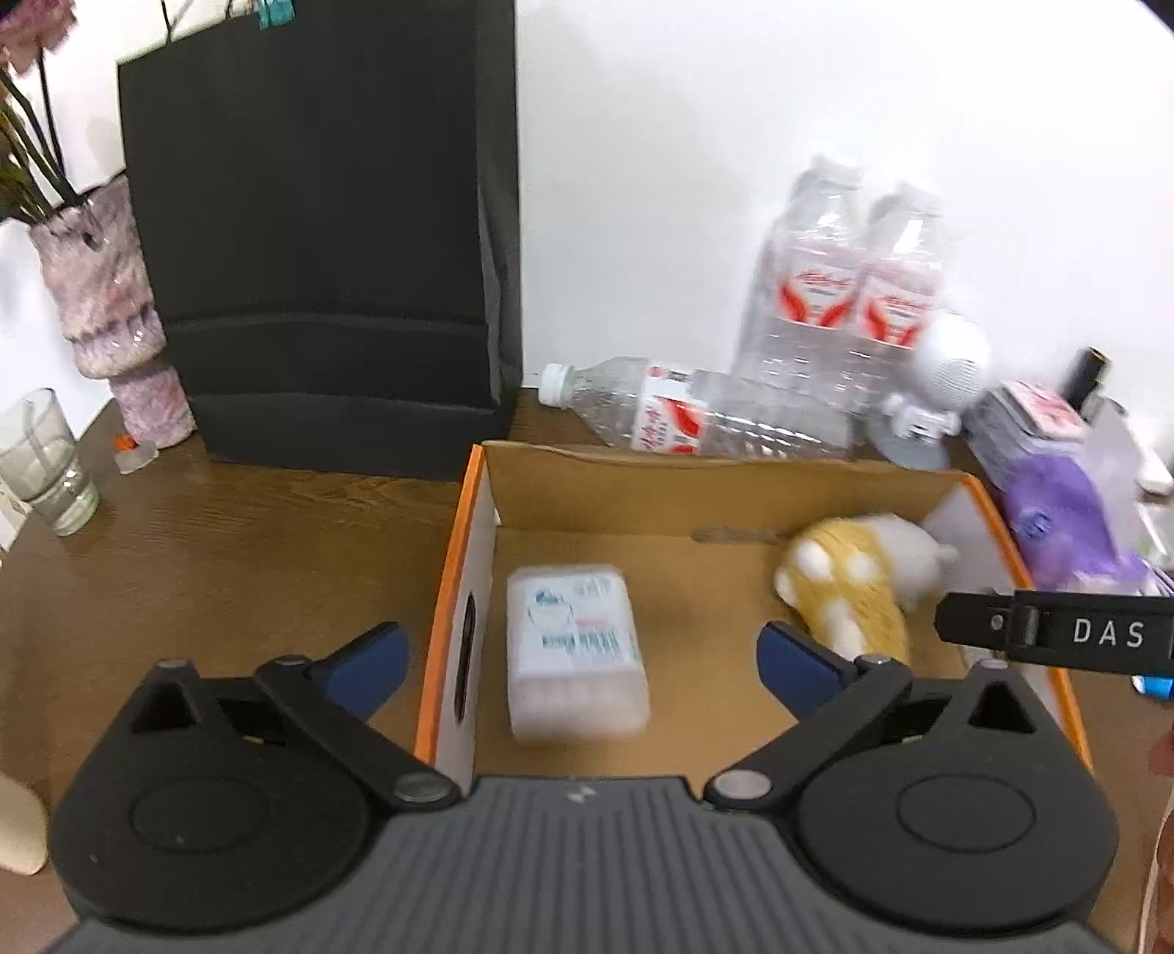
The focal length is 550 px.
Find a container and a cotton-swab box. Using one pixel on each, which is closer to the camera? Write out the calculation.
Container: at (734, 470), depth ≈ 30.9 cm
Cotton-swab box: at (577, 646), depth ≈ 24.9 cm
Depths: 24.9 < 30.9
Answer: cotton-swab box
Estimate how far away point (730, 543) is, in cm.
34.6
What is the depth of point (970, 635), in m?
0.15
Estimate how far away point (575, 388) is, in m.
0.39
